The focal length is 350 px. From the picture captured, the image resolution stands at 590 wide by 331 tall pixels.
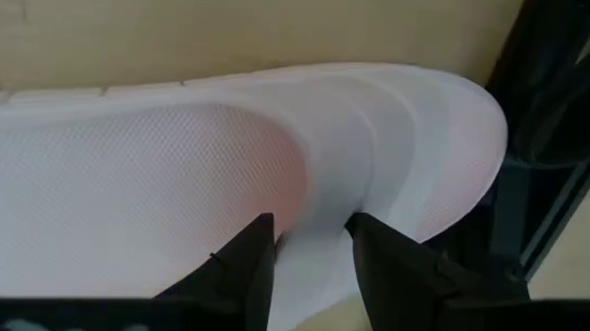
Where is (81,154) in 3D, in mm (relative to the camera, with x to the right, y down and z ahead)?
(-86, -4, 134)

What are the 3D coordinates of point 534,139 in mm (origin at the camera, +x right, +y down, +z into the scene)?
(121, -13, 178)

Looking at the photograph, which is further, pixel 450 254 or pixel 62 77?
pixel 450 254

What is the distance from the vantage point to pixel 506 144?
0.182m

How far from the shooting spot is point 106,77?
0.137m

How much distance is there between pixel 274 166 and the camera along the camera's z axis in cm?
15.1

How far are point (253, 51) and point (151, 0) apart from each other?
0.145 ft

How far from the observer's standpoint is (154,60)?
0.456ft

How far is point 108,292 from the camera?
0.163 m

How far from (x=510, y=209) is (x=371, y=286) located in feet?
0.493

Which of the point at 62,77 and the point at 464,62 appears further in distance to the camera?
the point at 464,62

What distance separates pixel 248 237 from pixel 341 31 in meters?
0.110

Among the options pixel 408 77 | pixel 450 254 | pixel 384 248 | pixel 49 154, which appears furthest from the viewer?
pixel 450 254

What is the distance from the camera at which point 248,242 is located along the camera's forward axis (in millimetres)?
80

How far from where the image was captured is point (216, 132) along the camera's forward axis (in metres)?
0.143

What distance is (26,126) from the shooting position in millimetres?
125

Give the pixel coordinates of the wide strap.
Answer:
(313, 214)

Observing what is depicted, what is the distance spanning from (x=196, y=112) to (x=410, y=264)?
4.01 inches
